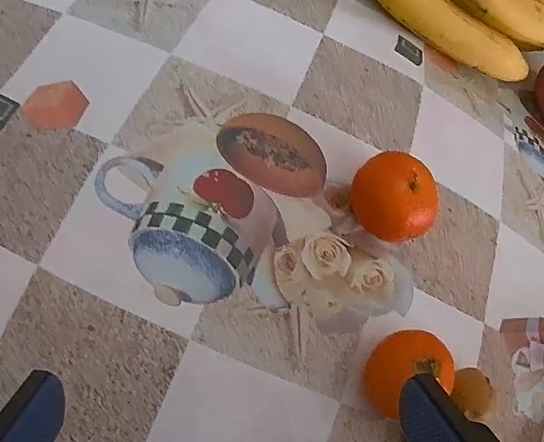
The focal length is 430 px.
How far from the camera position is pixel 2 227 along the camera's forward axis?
148 mm

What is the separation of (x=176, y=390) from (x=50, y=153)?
11.1 centimetres

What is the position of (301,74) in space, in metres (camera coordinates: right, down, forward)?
(0.016, -0.076, 0.217)

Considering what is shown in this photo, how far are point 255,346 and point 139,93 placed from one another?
0.124m

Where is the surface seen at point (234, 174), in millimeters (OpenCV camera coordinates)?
(-16, -20, 186)

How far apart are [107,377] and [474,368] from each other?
0.501 feet

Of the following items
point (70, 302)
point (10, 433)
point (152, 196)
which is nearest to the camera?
point (10, 433)

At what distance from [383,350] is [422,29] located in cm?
20.8

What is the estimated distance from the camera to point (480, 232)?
0.213 metres

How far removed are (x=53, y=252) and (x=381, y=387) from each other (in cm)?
13.5

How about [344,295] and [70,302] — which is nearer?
[70,302]

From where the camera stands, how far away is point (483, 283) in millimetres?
202

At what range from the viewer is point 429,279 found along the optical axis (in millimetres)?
194

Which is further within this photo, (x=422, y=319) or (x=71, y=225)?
(x=422, y=319)

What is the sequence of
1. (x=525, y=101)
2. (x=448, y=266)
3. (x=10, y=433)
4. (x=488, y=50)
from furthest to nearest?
1. (x=525, y=101)
2. (x=488, y=50)
3. (x=448, y=266)
4. (x=10, y=433)

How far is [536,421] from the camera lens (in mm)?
183

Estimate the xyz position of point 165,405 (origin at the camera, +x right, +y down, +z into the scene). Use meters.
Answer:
(-0.037, 0.066, 0.142)

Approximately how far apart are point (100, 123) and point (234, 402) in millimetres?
130

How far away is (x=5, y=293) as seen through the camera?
0.139 metres

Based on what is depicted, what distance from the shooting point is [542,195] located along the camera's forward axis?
24.2 cm

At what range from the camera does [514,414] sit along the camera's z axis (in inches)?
7.13

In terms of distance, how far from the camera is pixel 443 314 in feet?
0.621

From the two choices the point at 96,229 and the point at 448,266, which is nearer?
the point at 96,229
